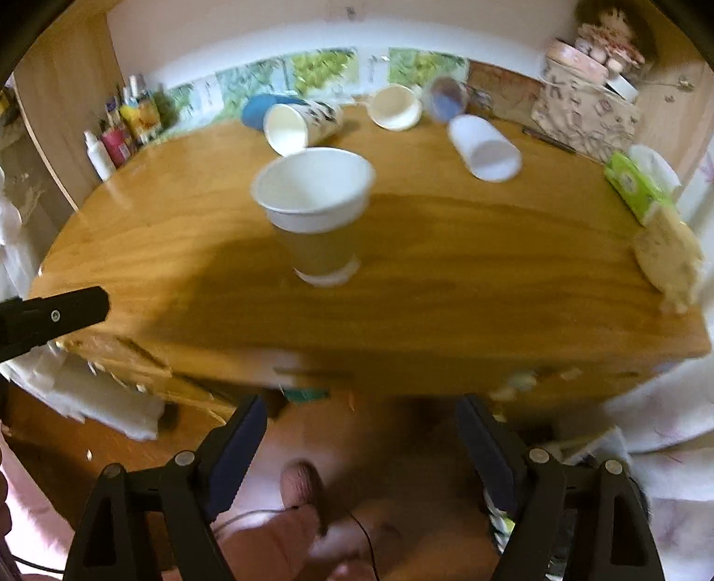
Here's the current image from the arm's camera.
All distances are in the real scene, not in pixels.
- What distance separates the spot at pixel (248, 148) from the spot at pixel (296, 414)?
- Approx. 29.8 in
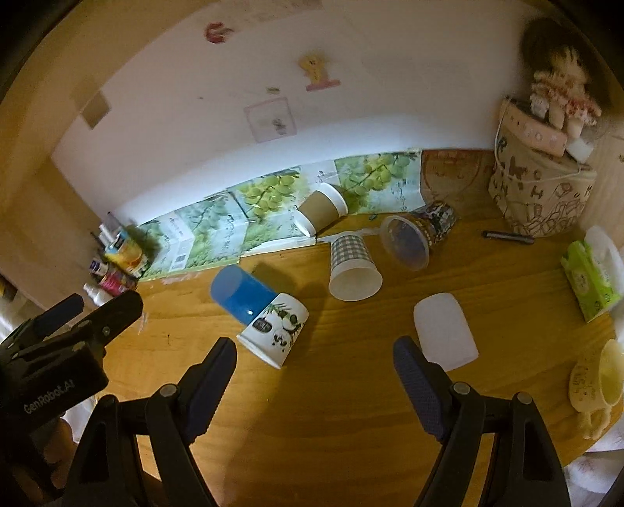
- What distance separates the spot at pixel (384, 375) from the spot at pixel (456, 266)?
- Approx. 7.8 in
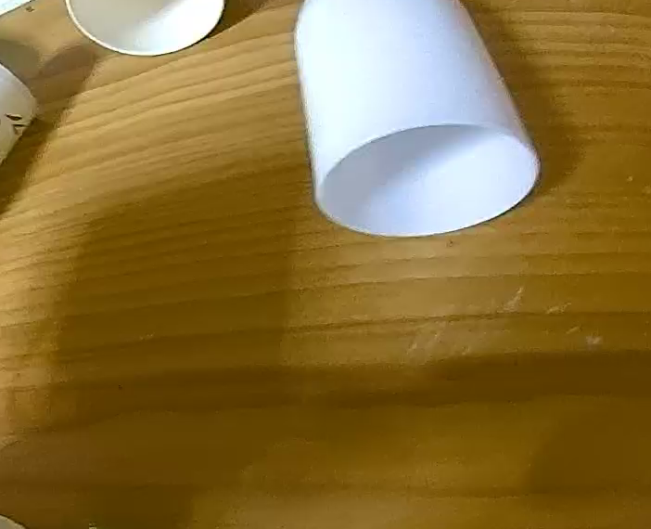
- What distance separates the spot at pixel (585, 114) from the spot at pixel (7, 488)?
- Approx. 10.6 in
